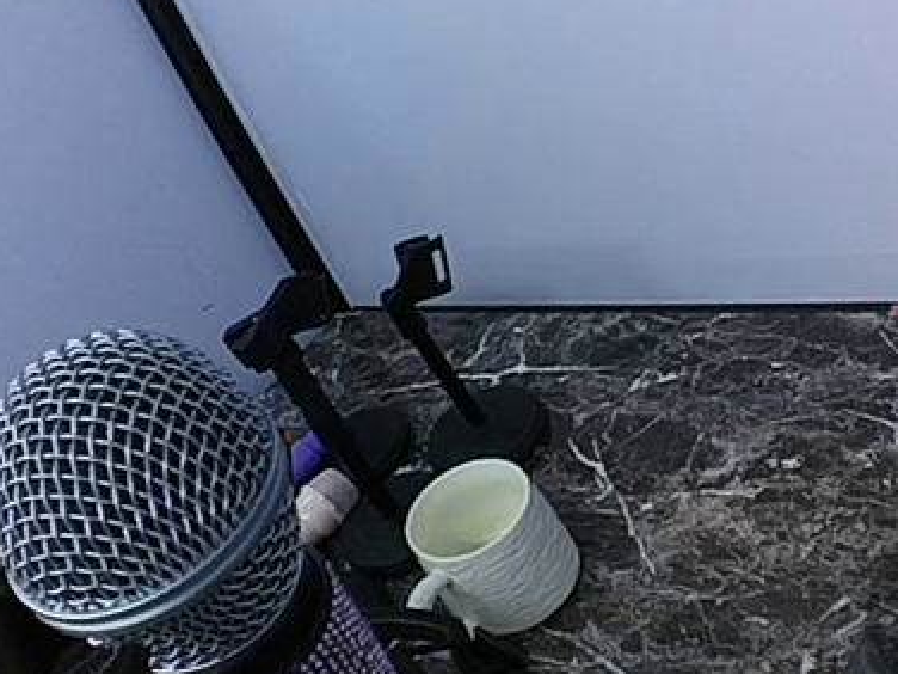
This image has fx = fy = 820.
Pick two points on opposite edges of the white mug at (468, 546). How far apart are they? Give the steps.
Physical size ≈ 11.1 cm
Endpoints: (409, 546), (574, 546)
Apparent size = 574 − 409 = 165 px
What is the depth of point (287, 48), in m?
0.86
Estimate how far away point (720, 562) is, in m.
0.50
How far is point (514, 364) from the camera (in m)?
0.80
